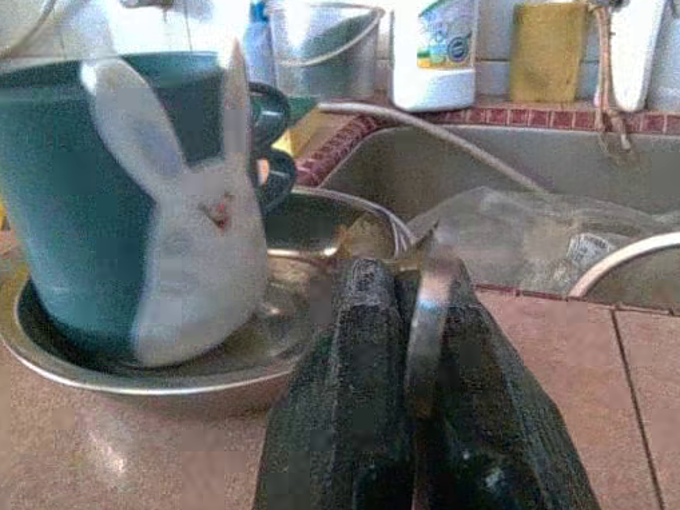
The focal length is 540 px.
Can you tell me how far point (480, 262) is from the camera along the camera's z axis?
0.457 m

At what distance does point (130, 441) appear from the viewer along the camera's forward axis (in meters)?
0.161

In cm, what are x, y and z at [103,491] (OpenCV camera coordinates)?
(-6.3, 6.4, 14.6)

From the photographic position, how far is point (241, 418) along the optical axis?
0.545 feet

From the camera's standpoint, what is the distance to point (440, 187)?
52.1cm

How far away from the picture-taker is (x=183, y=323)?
0.168m

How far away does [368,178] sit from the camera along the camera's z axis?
19.33 inches

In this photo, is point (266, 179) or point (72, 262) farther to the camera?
point (266, 179)

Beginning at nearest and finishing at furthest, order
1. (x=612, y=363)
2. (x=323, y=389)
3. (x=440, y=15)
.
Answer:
1. (x=323, y=389)
2. (x=612, y=363)
3. (x=440, y=15)

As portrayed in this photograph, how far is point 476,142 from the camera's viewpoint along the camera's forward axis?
1.685 feet

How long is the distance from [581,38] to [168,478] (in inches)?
20.42

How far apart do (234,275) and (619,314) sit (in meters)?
0.146

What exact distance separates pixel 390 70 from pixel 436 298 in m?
0.483

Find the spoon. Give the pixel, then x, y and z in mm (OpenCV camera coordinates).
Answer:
(422,303), at (11, 6, 71)

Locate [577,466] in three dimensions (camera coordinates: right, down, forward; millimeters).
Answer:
(27, 24, 61)

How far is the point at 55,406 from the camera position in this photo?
0.176 metres

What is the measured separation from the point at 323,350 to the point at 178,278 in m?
0.102

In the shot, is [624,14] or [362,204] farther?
[624,14]
